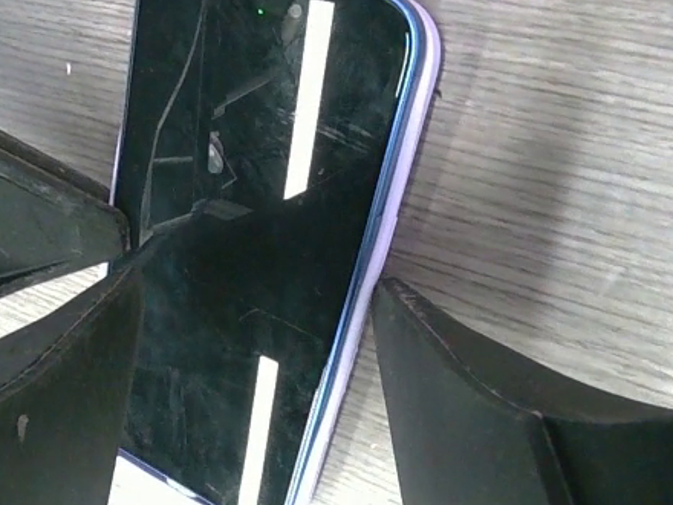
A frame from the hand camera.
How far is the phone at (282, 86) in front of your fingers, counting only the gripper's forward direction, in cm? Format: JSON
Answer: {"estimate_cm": 2.5}
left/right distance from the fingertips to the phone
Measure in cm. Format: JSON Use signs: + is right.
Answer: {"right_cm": 0.6}
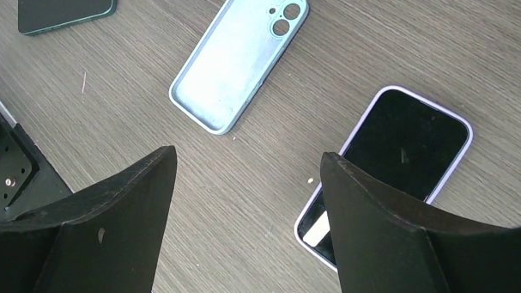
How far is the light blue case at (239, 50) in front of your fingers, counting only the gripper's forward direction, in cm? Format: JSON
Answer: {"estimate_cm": 17.3}
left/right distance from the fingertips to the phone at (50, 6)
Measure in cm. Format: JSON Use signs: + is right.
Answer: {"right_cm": -24.5}
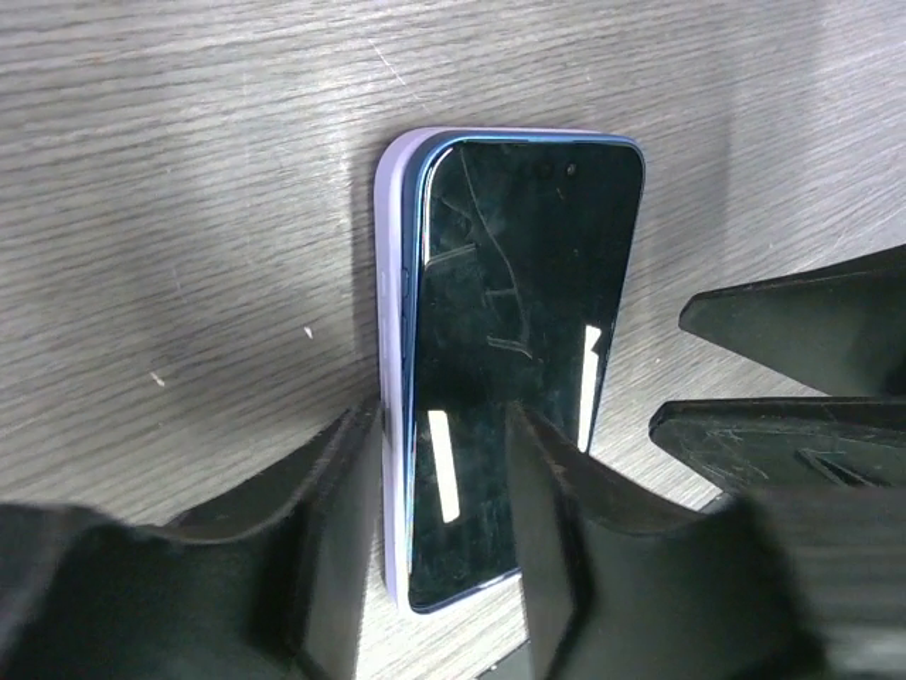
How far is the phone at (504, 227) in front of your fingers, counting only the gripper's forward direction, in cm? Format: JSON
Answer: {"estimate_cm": 2.5}
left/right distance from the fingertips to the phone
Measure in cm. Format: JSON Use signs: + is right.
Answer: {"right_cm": 1.6}
